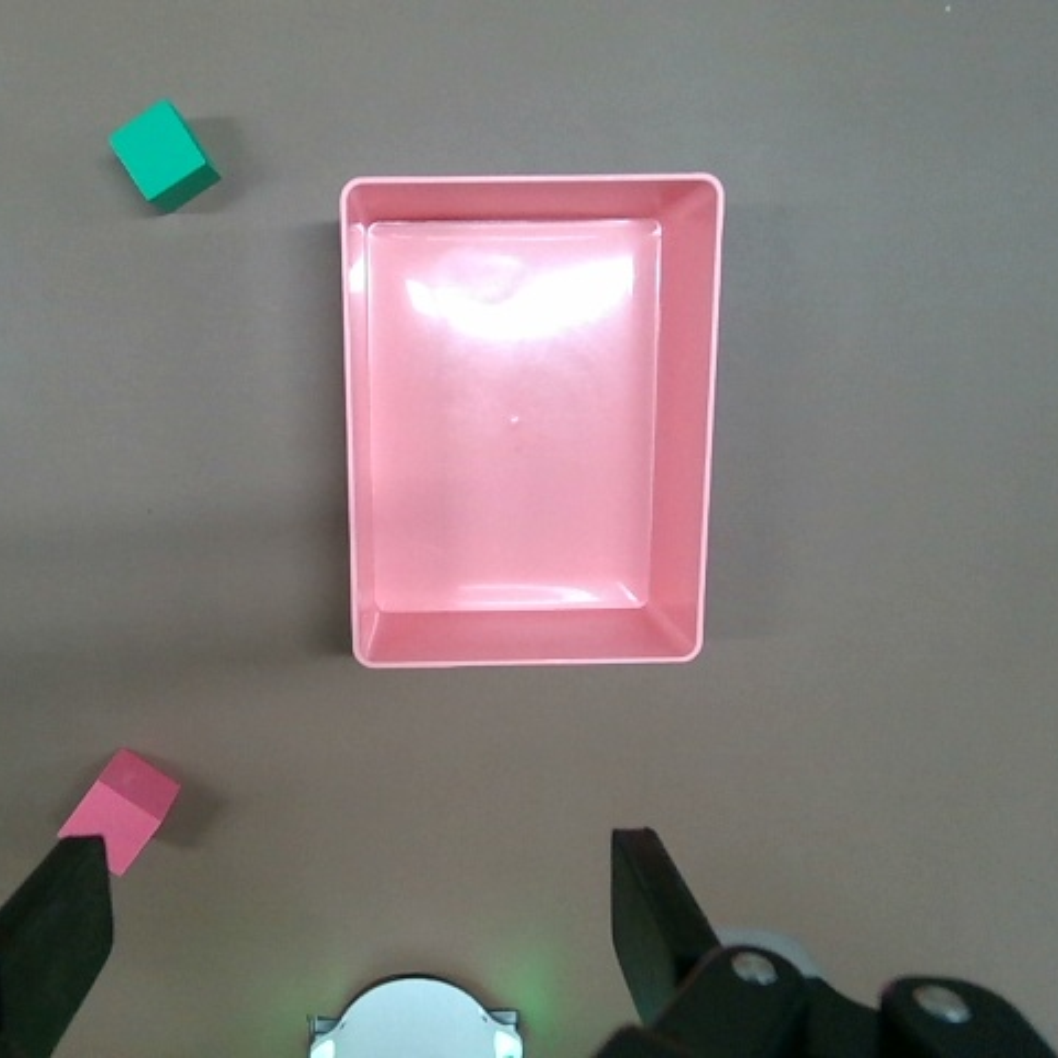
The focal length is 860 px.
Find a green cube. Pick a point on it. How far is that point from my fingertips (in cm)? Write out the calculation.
Where the fingertips would meet: pixel (360, 843), depth ≈ 16.4 cm
Green cube: pixel (162, 153), depth ≈ 56.8 cm
Forward = object depth − fingertip depth = 56.8 − 16.4 = 40.4 cm
Right of the fingertips ≈ -16.0 cm
Down from the fingertips ≈ -31.4 cm
Total distance = √(forward² + right² + down²) = √(40.4² + (-16.0)² + (-31.4)²) = 53.6 cm
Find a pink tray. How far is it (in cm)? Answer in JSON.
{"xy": [534, 419], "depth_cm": 65.4}
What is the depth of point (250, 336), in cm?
64.2
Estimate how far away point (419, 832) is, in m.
0.723
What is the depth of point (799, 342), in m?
0.644
